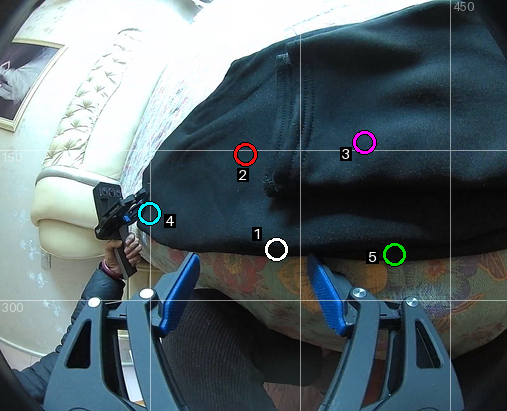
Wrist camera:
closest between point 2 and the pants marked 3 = pants marked 3
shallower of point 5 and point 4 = point 5
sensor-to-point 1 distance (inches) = 5.1
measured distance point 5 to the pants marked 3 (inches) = 2.5
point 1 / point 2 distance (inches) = 3.4
